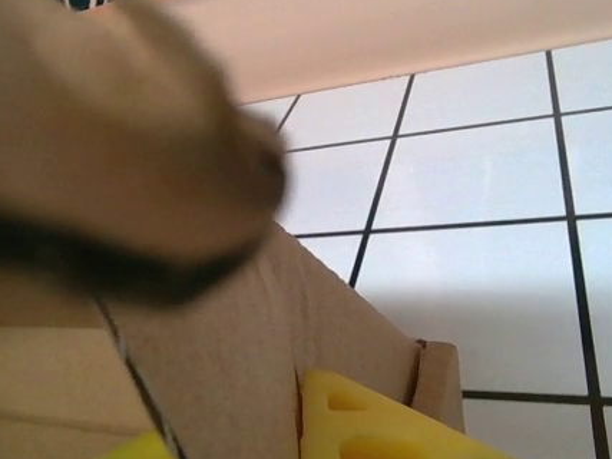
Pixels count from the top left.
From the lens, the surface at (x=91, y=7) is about 53.9 centimetres away.
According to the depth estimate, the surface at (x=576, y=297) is 23.2 centimetres from the camera.
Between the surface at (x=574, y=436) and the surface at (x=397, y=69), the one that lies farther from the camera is the surface at (x=397, y=69).
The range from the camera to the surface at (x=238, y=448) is 6.1 centimetres.
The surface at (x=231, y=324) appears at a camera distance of 6.9 centimetres.
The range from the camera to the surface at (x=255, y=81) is 53.6 centimetres.
